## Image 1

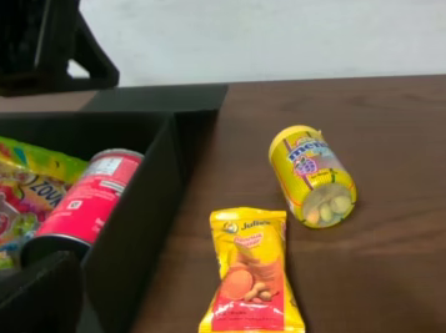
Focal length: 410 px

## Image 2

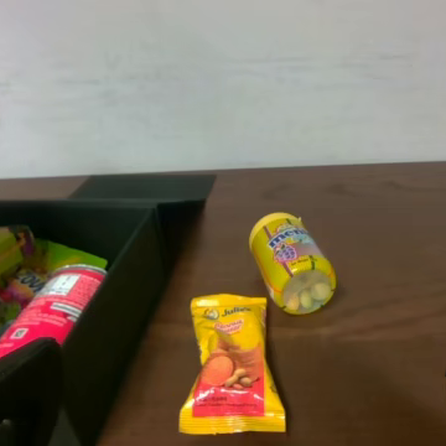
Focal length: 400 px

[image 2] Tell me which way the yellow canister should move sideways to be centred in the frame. left
